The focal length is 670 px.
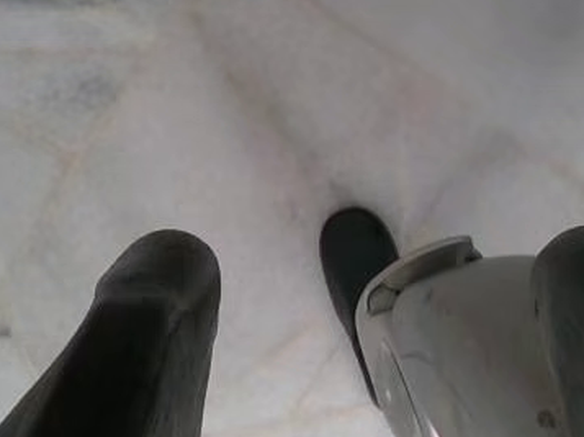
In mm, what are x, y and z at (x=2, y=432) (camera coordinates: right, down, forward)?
(-28, 21, 65)

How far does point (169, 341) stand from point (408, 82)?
0.54m

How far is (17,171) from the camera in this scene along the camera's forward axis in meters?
0.62

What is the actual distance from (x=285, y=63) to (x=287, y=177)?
0.332 ft

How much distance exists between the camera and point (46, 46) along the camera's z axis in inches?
24.08

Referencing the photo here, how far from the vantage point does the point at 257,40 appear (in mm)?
592

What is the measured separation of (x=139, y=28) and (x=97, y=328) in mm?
570

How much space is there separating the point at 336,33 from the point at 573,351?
0.53 metres

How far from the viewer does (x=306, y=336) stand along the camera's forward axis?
60.6 centimetres

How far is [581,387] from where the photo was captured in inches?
3.30

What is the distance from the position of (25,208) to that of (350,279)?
30.6cm

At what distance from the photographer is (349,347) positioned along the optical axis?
0.60 meters

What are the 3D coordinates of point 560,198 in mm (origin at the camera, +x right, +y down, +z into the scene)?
(239, -18, 578)

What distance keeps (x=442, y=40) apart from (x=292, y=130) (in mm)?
154

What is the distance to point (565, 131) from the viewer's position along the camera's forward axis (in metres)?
0.57

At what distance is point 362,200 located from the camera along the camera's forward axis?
0.59 m

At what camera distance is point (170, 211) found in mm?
610

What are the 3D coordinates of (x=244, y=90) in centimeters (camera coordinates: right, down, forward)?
(-4.2, -11.4, 59.7)
